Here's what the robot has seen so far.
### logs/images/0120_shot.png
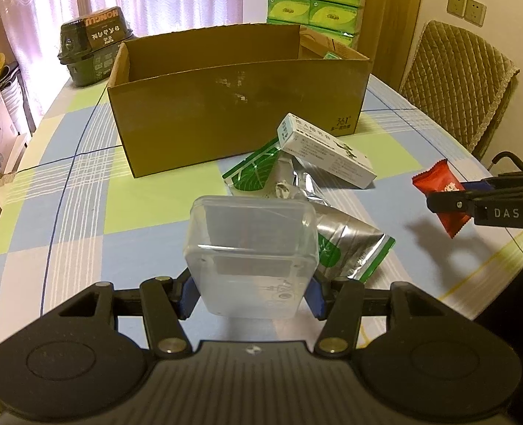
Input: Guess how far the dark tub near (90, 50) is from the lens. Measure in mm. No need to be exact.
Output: 504 mm
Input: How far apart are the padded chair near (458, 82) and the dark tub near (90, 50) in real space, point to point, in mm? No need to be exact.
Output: 1230 mm
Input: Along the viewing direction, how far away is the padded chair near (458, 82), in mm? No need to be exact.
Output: 764 mm
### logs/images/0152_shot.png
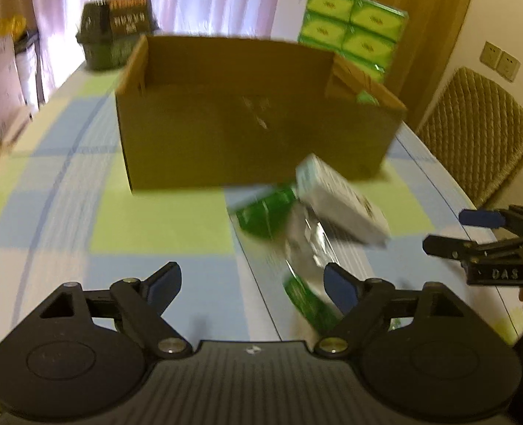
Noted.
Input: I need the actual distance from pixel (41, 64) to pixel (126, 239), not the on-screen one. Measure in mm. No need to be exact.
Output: 1853 mm
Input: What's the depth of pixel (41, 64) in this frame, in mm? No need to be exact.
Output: 1161 mm
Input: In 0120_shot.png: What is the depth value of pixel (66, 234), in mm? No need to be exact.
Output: 292 mm
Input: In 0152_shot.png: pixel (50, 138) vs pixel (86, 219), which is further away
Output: pixel (50, 138)
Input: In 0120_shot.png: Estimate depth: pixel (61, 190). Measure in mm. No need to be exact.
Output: 344 mm
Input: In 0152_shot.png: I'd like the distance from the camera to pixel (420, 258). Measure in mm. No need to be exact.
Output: 344 mm
